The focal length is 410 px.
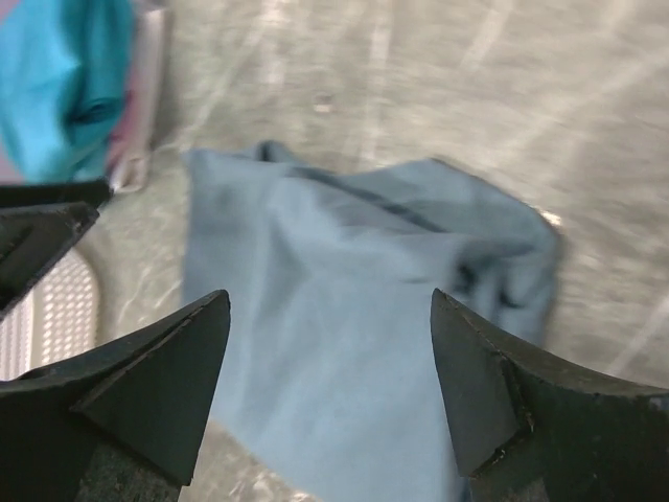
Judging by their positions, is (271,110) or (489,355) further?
(271,110)

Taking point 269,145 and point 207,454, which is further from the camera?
point 207,454

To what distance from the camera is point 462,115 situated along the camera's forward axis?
9.33 inches

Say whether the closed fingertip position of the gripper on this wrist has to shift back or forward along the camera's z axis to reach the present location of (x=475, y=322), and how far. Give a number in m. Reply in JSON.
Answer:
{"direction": "back", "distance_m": 0.041}

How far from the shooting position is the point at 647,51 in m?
0.182

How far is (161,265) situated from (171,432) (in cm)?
39.2

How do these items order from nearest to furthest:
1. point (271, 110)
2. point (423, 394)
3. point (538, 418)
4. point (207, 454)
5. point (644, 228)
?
point (538, 418)
point (644, 228)
point (423, 394)
point (271, 110)
point (207, 454)

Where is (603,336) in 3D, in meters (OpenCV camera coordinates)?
(0.125, 0.042, 0.195)

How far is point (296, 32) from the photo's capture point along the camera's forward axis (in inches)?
12.54

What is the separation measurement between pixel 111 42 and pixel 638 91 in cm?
44.2

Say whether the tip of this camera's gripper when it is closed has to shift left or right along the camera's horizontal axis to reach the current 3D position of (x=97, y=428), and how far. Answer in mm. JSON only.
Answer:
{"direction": "left", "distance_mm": 37}

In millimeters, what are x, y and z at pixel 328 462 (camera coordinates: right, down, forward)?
(-9, 138, 263)

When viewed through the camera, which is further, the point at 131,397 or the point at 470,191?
the point at 470,191

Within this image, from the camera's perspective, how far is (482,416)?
0.091 m

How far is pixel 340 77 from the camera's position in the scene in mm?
293

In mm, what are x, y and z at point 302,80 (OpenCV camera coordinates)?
(-31, -130, 315)

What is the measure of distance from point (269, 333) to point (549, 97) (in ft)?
0.777

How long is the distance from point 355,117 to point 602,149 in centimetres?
15.3

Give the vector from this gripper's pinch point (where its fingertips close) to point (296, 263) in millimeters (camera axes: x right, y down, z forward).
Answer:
(-28, -8, 147)

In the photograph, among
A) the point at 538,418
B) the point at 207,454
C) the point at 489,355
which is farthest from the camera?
the point at 207,454

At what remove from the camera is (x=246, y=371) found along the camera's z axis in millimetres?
319

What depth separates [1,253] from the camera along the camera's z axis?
0.238 metres

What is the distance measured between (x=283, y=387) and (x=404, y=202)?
15.7 cm

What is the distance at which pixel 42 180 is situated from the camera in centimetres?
41.3

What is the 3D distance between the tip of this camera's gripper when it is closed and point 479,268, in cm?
10.1

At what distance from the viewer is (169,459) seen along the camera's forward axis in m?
0.099

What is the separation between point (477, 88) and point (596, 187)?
84mm
